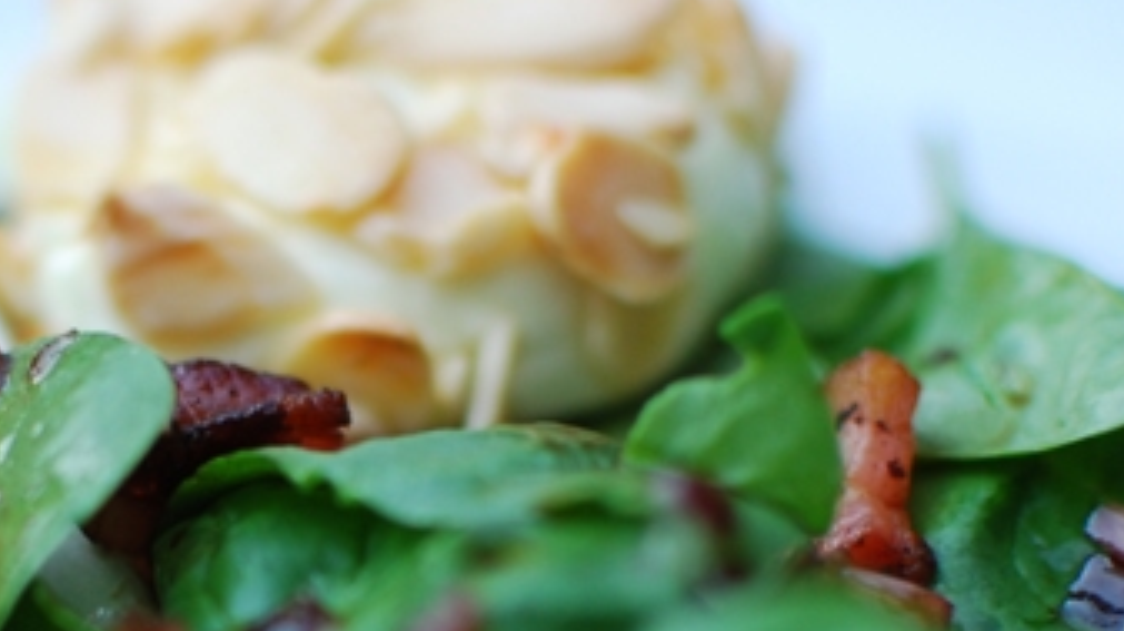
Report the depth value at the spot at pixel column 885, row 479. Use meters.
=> I'd say 0.191 meters.
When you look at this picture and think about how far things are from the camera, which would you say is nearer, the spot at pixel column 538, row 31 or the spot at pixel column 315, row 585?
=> It's the spot at pixel column 315, row 585.
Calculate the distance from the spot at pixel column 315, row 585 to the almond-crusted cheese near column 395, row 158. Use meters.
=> Close to 0.044 meters.
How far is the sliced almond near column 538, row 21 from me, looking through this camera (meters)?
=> Close to 0.215 meters.
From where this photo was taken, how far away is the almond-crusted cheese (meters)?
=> It's 0.206 meters away.
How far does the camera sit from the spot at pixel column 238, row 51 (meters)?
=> Looks like 0.215 meters.
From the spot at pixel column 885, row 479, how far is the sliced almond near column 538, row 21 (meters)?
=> 0.045 meters or so.
